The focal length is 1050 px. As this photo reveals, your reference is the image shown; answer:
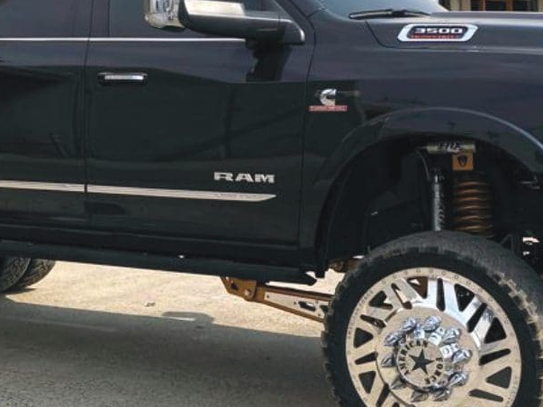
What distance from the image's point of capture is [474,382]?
3.89 m

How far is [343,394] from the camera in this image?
13.5 feet

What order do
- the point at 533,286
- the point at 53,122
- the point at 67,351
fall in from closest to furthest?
1. the point at 533,286
2. the point at 53,122
3. the point at 67,351

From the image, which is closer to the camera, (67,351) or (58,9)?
(58,9)

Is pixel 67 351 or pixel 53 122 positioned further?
pixel 67 351

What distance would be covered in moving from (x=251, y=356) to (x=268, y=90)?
193 cm

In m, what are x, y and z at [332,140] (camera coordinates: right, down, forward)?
(0.24, -0.25, 4.15)

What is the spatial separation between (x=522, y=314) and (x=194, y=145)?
1497 millimetres

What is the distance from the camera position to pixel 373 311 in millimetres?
4039

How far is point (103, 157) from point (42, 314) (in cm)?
233

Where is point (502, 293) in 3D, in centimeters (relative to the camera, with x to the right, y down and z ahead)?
(82, 32, 383)

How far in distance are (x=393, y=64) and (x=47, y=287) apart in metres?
4.24

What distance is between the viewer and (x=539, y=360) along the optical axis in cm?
380

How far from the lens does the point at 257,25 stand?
4.14m

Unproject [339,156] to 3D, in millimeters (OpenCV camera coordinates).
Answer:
(261, -186, 4125)

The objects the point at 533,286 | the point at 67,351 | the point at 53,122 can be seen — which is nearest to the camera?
the point at 533,286

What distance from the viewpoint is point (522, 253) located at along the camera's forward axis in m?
4.56

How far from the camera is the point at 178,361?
5.56m

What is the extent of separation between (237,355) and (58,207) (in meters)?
1.45

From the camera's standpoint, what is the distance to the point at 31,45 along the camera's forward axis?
16.0 feet

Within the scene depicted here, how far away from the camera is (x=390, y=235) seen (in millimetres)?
4575

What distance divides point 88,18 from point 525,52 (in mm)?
1992
